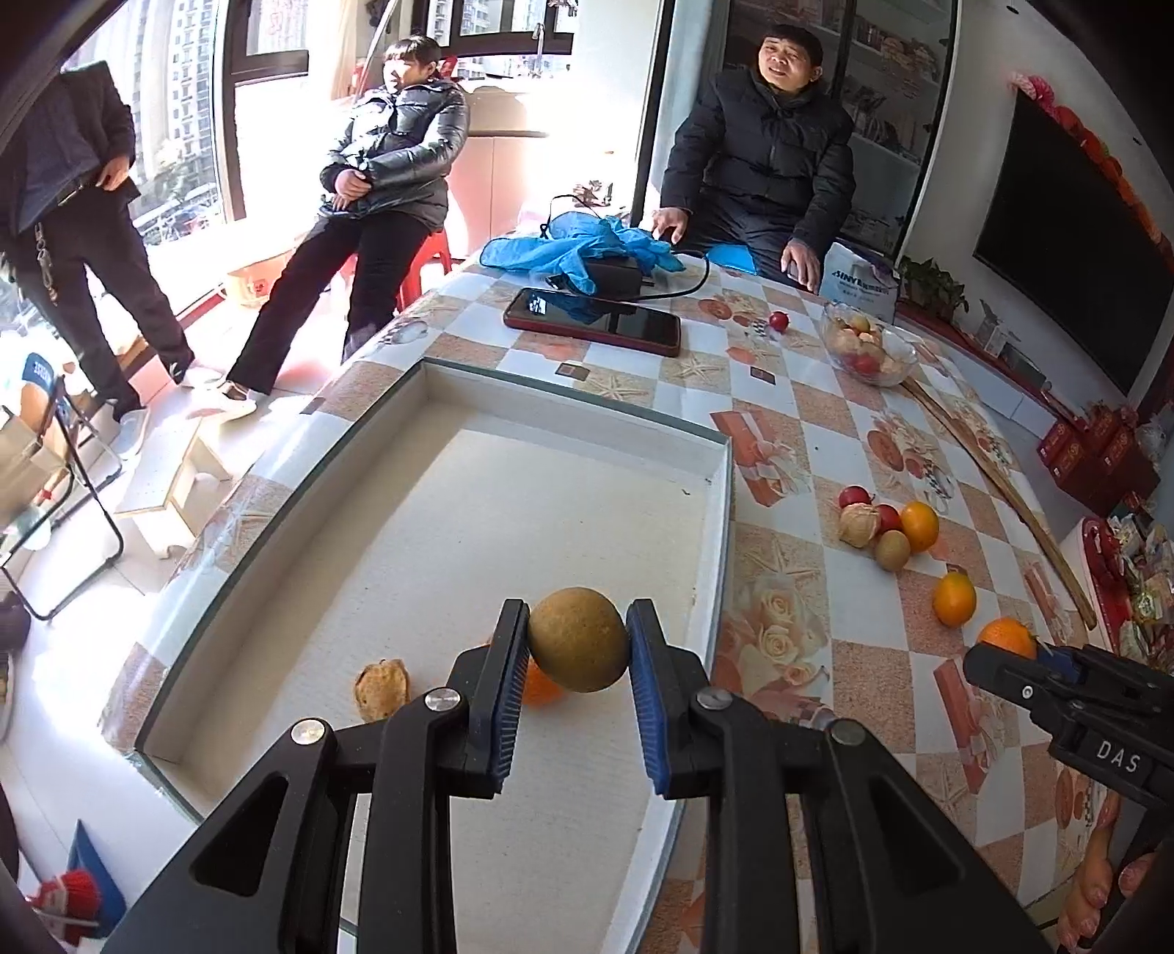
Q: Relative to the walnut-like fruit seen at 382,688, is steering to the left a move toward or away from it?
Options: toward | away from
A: toward
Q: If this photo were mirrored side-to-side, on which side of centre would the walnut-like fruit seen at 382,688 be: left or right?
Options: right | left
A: right
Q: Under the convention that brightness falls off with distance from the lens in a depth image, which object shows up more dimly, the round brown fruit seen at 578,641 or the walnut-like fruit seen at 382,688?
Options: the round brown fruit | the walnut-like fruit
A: the walnut-like fruit
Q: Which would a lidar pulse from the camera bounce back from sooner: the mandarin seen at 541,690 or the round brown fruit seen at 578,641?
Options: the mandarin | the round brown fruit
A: the round brown fruit
